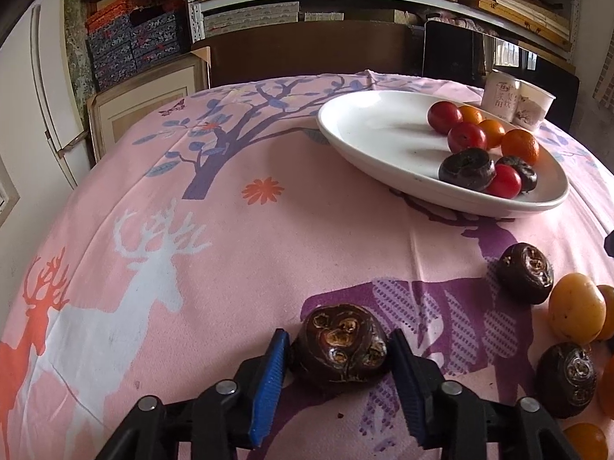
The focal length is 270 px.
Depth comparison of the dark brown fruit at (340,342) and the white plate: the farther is the white plate.
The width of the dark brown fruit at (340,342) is 4 cm.
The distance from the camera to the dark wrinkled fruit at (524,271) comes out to 13 cm.
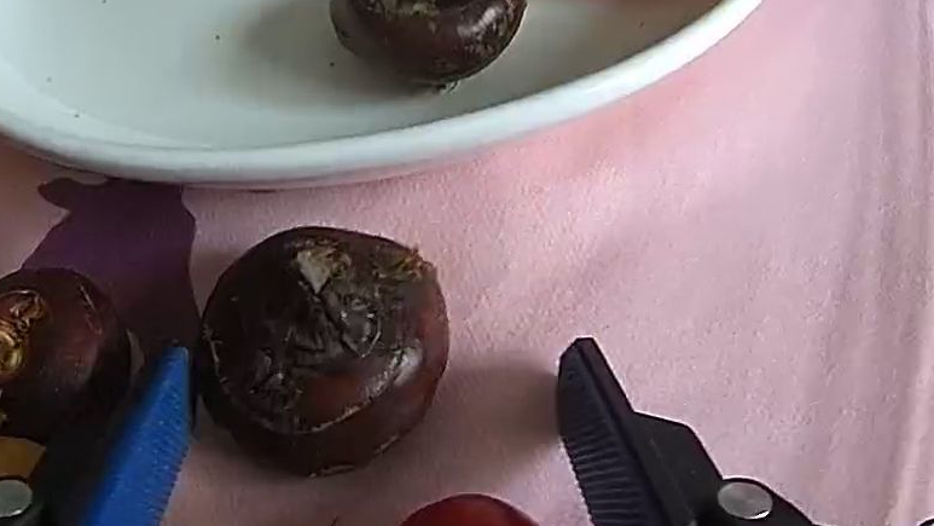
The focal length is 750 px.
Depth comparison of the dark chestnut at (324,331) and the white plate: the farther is the white plate.
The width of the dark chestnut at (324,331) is 4 cm.
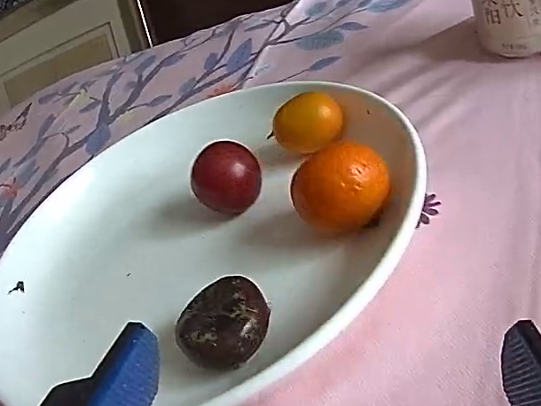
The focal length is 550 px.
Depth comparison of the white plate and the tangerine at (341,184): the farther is the white plate.
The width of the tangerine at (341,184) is 5 cm.
